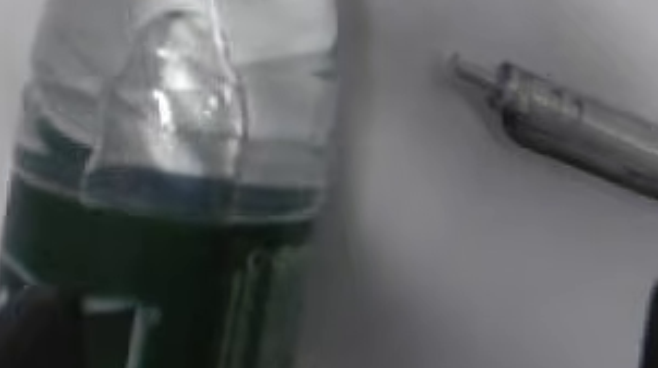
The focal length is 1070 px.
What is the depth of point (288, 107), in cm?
19.6
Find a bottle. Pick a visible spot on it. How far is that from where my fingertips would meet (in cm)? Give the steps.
Where the fingertips would meet: at (358, 352), depth: about 12.0 cm
Bottle: at (171, 153), depth: about 18.5 cm
Forward = object depth - fingertip depth = 18.5 - 12.0 = 6.5 cm
Right of the fingertips: about -3.1 cm
Down from the fingertips: about -1.7 cm
Distance = sqrt(forward^2 + right^2 + down^2) = sqrt(6.5^2 + (-3.1)^2 + (-1.7)^2) = 7.4 cm
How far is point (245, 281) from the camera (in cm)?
18.8
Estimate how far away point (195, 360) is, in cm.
18.3
